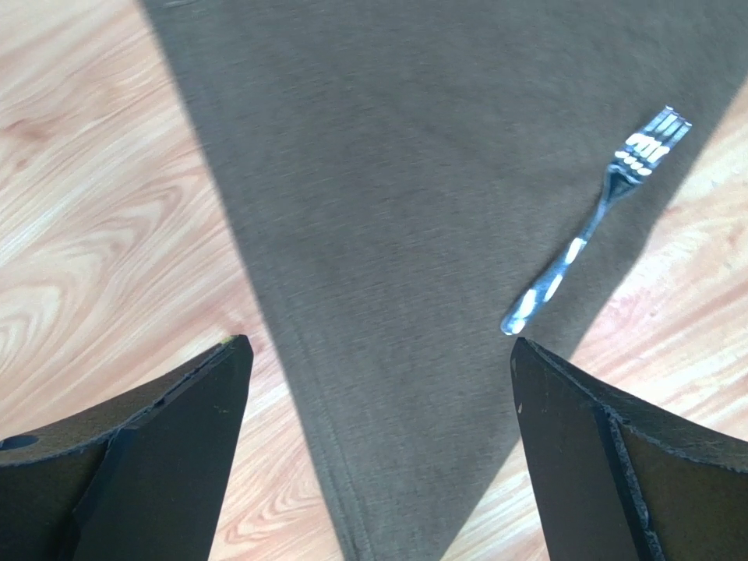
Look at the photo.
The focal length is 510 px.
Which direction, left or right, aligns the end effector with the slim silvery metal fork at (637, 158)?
right
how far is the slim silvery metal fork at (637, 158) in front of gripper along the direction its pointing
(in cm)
approx. 18.5 cm
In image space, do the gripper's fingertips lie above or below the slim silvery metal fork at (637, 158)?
below
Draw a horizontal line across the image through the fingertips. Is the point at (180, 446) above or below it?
below
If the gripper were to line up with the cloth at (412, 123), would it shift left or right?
right
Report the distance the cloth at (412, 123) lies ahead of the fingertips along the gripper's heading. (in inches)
approx. 7.7 in
